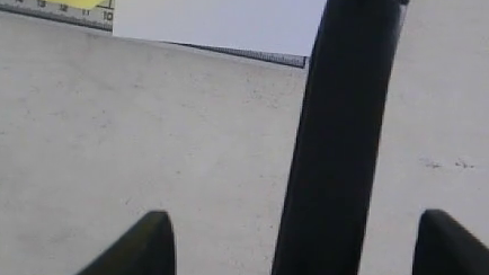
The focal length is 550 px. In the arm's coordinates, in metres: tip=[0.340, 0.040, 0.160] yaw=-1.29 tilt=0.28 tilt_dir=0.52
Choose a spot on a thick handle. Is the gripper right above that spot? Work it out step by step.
Thick handle: at (339, 171)
Where the gripper would land: (295, 249)
Gap right in the image ≈ 0.009 m
Gap up in the image ≈ 0.020 m
Image right, in the arm's axes = (cos(yaw), sin(yaw)) = (cos(-1.29), sin(-1.29)) = (0.277, -0.961)
Image up, in the arm's axes = (-sin(yaw), cos(yaw)) = (0.961, 0.277)
Move = gap right × image right + gap up × image up = 0.009 × (0.277, -0.961) + 0.020 × (0.961, 0.277) = (0.022, -0.003) m
New position = tip + move = (0.340, 0.040) + (0.022, -0.003) = (0.362, 0.037) m
Distance to move = √(0.022² + (-0.003)²) = 0.022 m
Lined up (within 0.02 m)? 0.022 ≥ 0.02, so no
